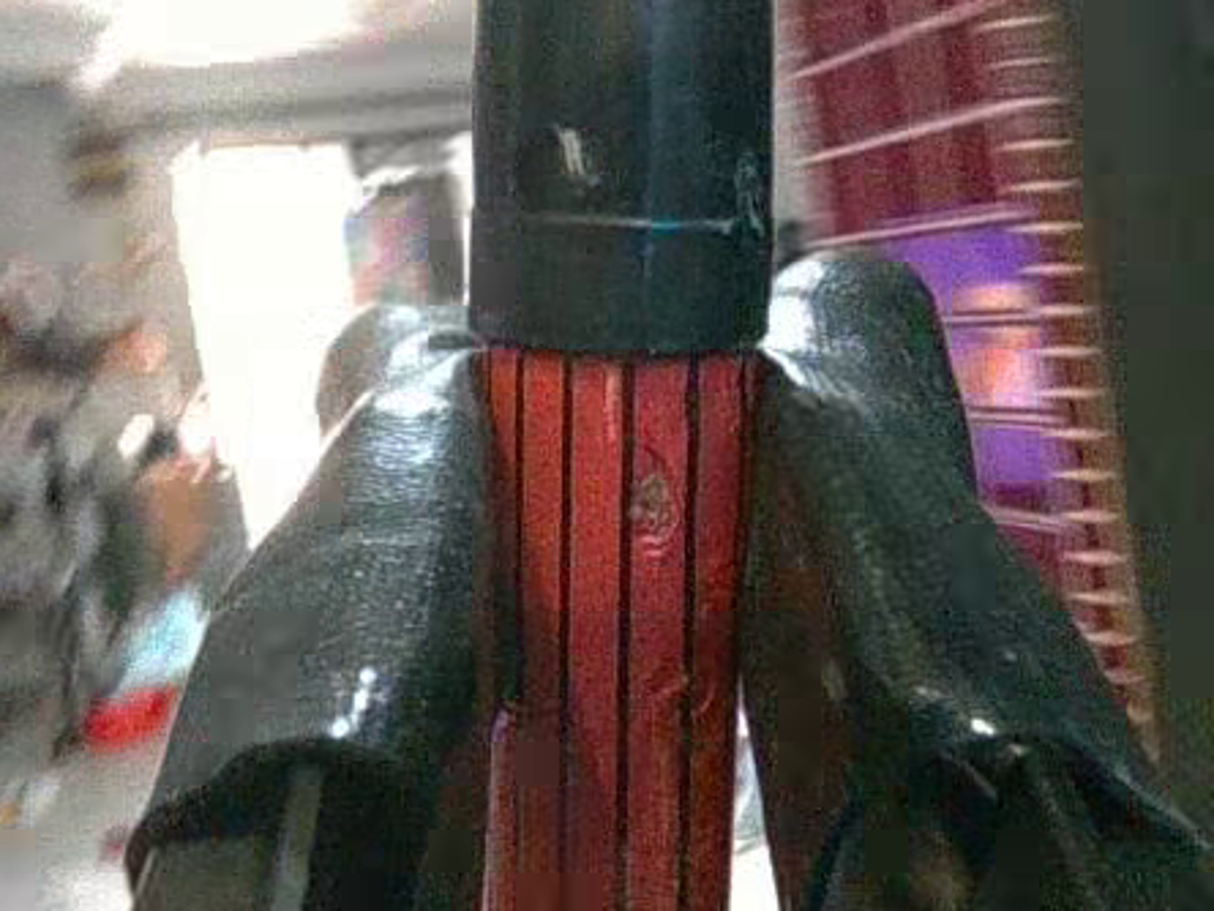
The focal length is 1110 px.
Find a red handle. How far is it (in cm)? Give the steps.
Location: (620, 454)
Endpoints: (520, 654), (736, 655)
Span in pixels = √((736 - 520)² + (655 - 654)²) = 216 px
True span ≈ 1.6 cm
Depth = focal length · true span / span in pixels = 1110 · 1.6 / 216 = 8.2 cm
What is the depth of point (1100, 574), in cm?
54.5
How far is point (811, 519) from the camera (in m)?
0.067
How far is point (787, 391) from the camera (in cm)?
7.6
